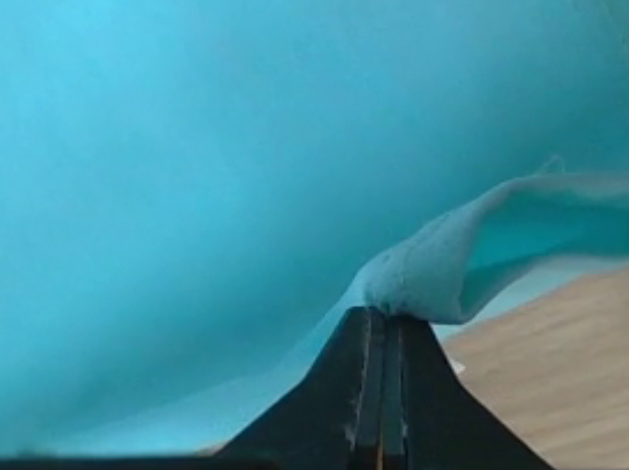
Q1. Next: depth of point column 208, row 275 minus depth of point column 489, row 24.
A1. 8.4 cm

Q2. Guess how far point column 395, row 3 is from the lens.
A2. 21.7 cm

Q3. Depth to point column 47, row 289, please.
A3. 33.8 cm

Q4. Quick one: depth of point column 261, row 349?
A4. 28.8 cm

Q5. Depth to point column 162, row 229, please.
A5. 29.2 cm

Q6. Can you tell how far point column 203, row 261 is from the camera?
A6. 28.8 cm

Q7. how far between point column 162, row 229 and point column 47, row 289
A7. 7.0 cm

